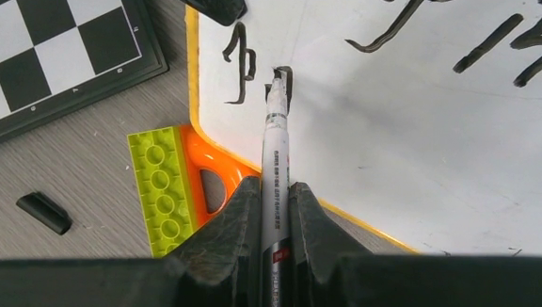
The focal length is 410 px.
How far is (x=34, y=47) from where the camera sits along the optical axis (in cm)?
28.0

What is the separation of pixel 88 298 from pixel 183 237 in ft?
0.788

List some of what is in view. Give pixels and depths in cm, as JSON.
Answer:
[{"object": "marker", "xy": [274, 146], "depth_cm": 14.8}]

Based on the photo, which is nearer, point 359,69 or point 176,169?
point 359,69

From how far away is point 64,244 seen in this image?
1.038 ft

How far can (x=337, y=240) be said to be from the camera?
9.1cm

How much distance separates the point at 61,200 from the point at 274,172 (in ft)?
0.774

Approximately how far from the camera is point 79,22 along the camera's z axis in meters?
0.272

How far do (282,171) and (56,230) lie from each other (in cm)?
23.6

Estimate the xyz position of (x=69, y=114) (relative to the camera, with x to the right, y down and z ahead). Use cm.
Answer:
(-14.9, -2.9, 30.4)

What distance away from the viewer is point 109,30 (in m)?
0.269

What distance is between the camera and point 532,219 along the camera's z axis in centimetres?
17.1

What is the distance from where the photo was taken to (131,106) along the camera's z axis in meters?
0.294

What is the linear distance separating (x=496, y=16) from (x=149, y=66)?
8.34 inches

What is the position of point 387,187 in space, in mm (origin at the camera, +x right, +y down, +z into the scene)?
(59, 17, 205)

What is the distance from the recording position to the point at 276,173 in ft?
0.462

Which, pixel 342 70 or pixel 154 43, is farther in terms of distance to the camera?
pixel 154 43
